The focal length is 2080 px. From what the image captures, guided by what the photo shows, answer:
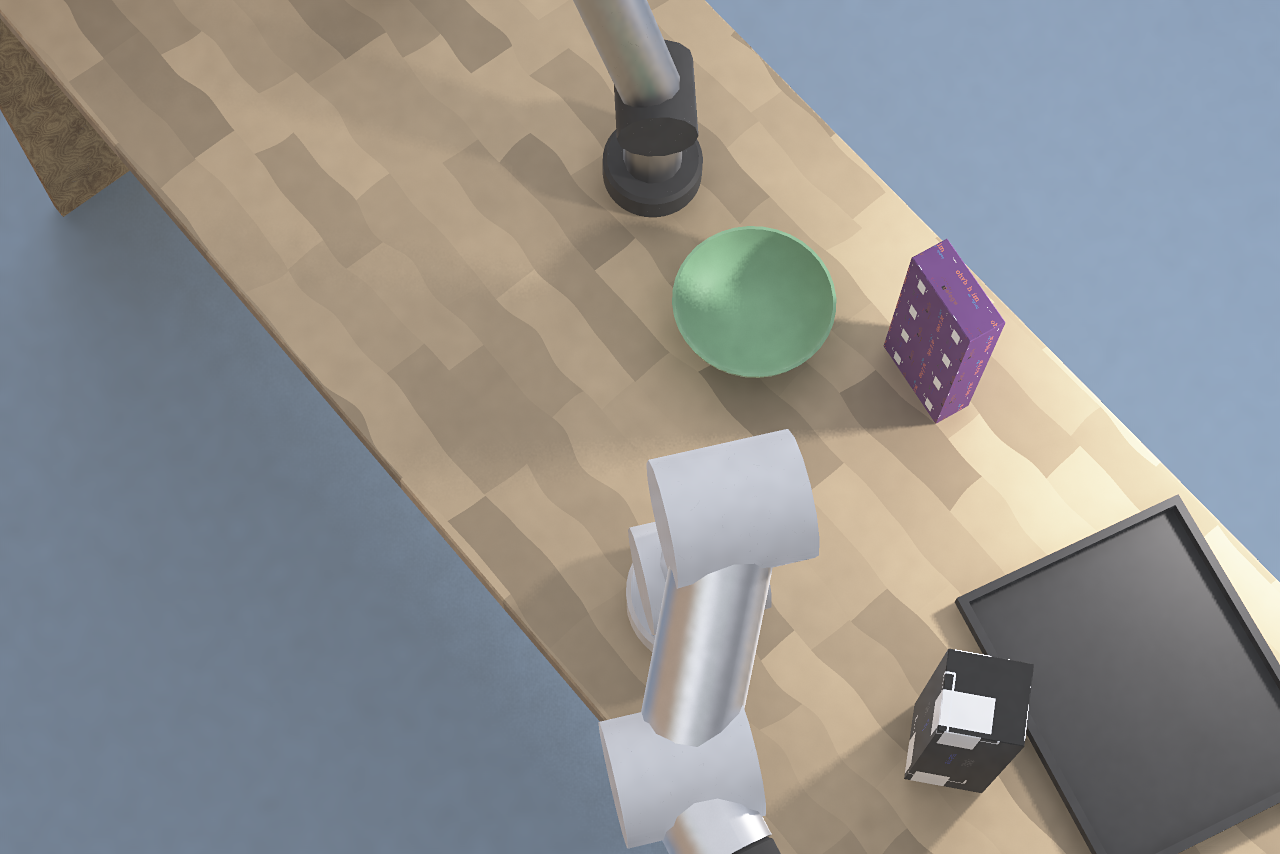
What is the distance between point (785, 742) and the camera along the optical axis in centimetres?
177.8

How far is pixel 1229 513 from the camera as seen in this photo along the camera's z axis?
103.82 inches

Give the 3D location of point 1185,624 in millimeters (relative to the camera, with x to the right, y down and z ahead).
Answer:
(476, 172, 1816)

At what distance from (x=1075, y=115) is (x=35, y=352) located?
1421mm

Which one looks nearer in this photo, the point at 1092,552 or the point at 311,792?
the point at 1092,552

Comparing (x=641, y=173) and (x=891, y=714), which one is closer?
(x=891, y=714)

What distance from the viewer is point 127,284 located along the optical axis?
272.7 centimetres

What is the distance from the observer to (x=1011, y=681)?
160.0 centimetres

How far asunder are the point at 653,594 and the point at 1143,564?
1.510ft

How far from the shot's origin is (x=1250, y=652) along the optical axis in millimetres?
1808

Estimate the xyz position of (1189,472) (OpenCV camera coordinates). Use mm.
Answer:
(701, 58, 2655)

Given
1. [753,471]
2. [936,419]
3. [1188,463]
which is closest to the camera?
[753,471]

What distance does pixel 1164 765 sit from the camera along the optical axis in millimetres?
1772

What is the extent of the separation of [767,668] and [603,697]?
144 mm

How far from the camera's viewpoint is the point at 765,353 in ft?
6.227

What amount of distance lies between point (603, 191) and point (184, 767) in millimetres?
982

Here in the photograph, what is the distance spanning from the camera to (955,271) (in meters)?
1.723
